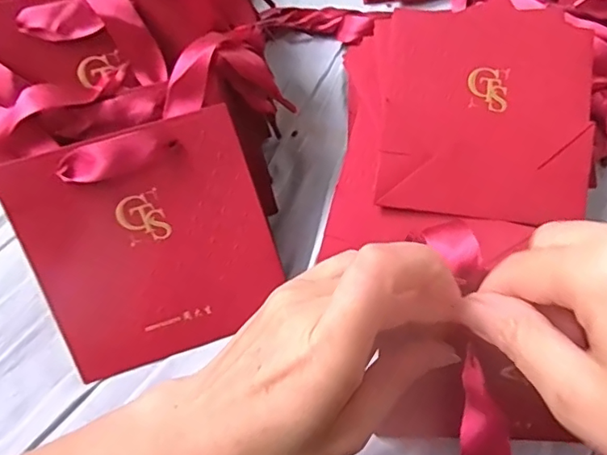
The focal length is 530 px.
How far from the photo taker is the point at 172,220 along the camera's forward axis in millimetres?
343

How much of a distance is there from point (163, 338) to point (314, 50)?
280 millimetres

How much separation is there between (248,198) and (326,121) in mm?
129

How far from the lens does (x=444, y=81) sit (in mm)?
355

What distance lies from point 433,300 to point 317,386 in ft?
0.159

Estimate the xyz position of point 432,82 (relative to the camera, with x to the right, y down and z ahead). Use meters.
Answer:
(0.087, -0.096, 0.354)

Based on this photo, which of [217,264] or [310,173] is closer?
[217,264]

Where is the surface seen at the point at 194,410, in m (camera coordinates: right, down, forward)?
(-0.041, 0.070, 0.205)

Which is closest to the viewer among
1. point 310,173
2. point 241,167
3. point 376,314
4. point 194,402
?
point 376,314

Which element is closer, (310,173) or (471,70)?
(471,70)

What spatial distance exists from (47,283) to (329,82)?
0.864 feet

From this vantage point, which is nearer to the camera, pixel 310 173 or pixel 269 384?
pixel 269 384

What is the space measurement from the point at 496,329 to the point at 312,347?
63 millimetres

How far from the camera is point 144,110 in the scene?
1.120ft

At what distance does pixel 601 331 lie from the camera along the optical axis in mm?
136

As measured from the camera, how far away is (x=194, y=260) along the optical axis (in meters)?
0.345

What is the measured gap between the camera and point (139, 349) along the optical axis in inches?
13.67

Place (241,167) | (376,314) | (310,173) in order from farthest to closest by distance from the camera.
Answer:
(310,173) > (241,167) > (376,314)

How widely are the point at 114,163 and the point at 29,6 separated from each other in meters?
0.102

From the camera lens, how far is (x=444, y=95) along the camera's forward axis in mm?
351

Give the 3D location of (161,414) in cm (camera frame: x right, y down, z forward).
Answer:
(-5.6, 7.4, 21.3)

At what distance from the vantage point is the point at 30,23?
340 millimetres

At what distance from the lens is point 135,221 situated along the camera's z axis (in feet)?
1.108
